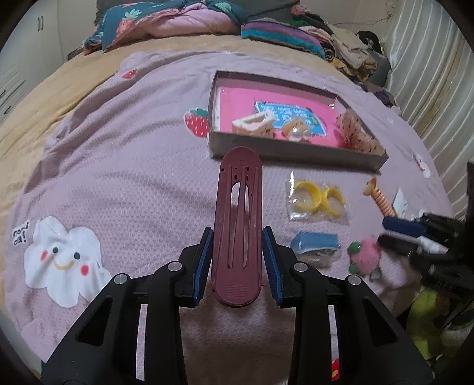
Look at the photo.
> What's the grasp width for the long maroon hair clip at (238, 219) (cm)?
Around 3.1 cm, I'd say.
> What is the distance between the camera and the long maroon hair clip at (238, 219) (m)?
0.118 m.
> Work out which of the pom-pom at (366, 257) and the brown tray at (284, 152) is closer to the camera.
Looks like the pom-pom.
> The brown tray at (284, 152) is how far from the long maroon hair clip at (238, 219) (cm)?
Roughly 13.3 cm.
